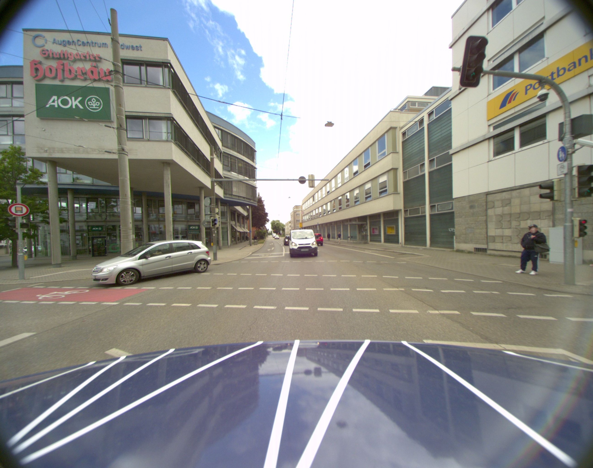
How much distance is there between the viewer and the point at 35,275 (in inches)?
443

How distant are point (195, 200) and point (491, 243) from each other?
30.8 meters

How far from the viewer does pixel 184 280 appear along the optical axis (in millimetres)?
8865

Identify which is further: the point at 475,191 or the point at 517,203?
the point at 475,191

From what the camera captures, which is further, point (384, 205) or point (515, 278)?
point (384, 205)

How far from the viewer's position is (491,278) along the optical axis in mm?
7240

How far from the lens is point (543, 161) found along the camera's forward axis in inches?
355

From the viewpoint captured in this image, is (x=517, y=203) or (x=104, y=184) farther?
(x=104, y=184)

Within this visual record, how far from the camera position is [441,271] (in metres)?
8.74

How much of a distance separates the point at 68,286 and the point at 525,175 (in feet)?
67.3

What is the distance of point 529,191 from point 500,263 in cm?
350

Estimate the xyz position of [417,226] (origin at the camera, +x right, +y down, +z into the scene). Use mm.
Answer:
(10477, -848, 18179)

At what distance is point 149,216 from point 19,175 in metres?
10.3

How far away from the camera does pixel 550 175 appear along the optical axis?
8858 millimetres

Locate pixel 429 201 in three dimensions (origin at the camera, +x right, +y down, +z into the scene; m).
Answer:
(10.61, -2.75, 16.71)

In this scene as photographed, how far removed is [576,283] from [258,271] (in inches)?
433

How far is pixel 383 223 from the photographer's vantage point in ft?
77.6

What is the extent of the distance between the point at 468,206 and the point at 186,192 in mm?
25669

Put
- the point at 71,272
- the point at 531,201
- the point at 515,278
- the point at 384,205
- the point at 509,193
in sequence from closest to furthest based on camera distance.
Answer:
1. the point at 515,278
2. the point at 531,201
3. the point at 509,193
4. the point at 71,272
5. the point at 384,205

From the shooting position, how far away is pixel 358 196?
3015cm

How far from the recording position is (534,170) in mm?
9337

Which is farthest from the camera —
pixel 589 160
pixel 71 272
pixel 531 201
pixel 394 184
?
pixel 394 184

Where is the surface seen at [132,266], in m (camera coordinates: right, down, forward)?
(-6.12, 1.11, 7.73)
